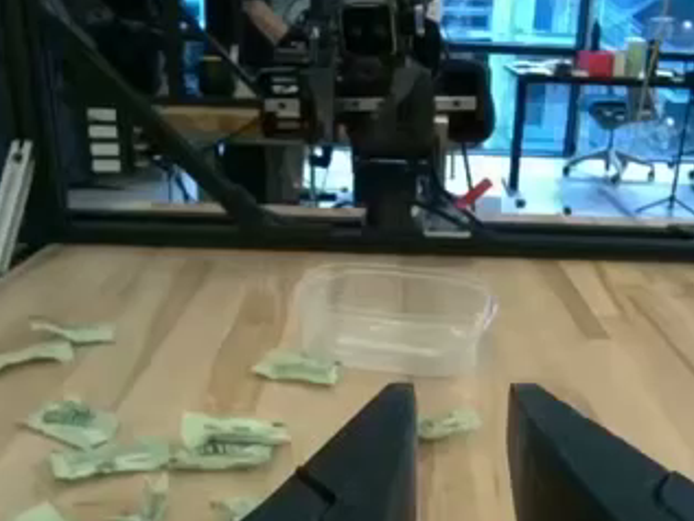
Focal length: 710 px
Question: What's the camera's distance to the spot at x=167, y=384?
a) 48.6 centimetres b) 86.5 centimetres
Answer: a)

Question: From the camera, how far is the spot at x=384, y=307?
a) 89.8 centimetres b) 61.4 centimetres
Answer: b)

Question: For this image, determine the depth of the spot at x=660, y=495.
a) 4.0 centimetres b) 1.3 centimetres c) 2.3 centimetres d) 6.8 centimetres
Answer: d)

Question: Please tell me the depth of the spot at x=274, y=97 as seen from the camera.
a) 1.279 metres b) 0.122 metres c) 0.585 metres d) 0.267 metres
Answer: c)

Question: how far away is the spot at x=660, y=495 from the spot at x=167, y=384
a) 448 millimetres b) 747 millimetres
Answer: a)

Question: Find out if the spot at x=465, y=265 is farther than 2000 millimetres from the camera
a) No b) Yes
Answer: a)

